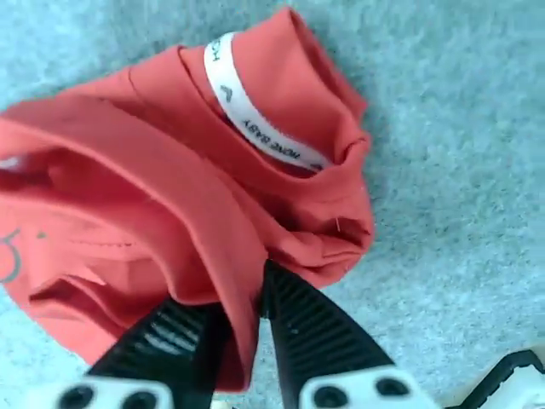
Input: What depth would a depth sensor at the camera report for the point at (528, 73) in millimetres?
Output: 139mm
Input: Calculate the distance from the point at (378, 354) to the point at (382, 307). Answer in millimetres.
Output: 131mm
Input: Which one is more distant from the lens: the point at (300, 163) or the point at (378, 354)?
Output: the point at (300, 163)
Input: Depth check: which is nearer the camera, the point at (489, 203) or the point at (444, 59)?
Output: the point at (444, 59)
